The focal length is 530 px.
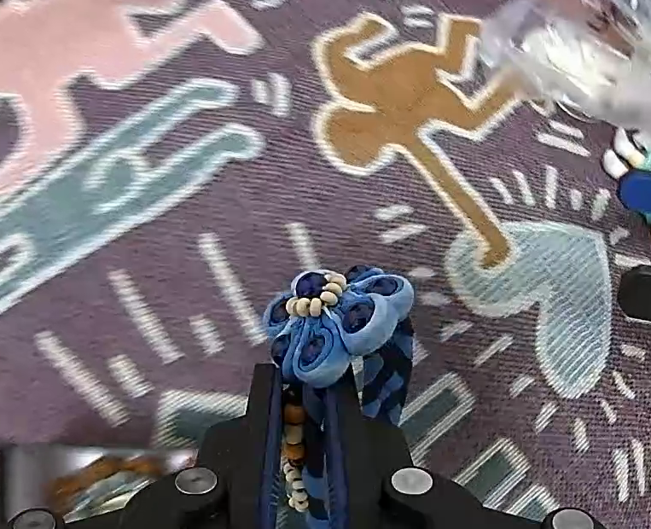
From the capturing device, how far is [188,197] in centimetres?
26.8

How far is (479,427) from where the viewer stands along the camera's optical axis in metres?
0.24

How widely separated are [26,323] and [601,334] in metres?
0.31

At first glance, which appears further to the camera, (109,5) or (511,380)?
(109,5)

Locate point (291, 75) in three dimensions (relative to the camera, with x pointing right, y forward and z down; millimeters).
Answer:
(-20, 310, -117)

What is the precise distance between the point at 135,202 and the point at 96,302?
5.7 cm

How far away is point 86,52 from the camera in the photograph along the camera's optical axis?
29.6 centimetres

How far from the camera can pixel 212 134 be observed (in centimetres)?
28.5

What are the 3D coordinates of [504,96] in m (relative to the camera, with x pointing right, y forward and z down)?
(0.124, 0.332, -0.113)

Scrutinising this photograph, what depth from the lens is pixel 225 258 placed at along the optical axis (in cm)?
25.9

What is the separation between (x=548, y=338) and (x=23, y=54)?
0.36m

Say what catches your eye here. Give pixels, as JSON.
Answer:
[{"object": "blue braided bracelet", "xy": [338, 325]}]

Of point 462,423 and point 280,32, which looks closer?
point 462,423

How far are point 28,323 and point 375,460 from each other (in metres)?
0.21

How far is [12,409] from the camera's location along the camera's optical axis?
0.21 meters

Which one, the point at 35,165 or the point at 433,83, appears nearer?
the point at 35,165

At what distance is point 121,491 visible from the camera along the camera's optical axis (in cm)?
18.3

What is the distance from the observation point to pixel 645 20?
1.012 ft
